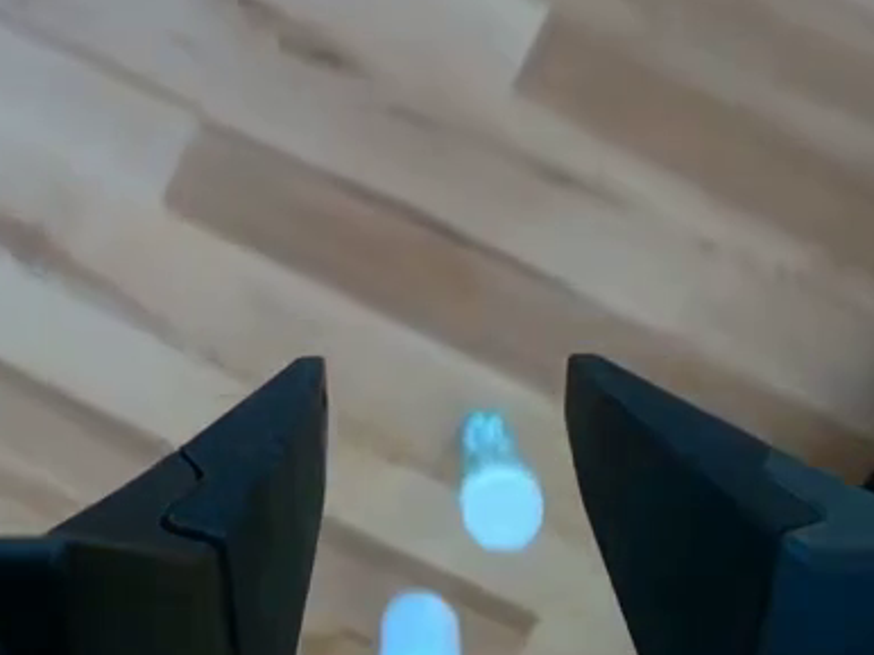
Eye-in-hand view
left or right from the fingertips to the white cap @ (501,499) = right
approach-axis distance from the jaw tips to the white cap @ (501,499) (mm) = 99
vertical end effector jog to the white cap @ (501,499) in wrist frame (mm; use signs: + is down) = 101
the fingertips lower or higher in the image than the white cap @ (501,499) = higher
